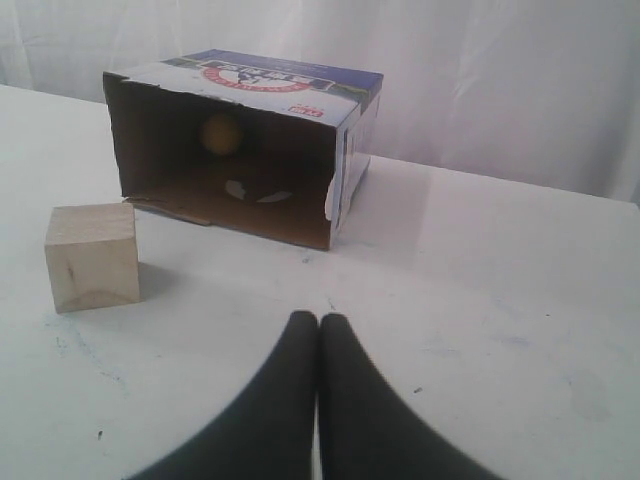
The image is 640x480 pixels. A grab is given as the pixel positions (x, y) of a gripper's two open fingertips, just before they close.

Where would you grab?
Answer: [[38, 260], [152, 249]]

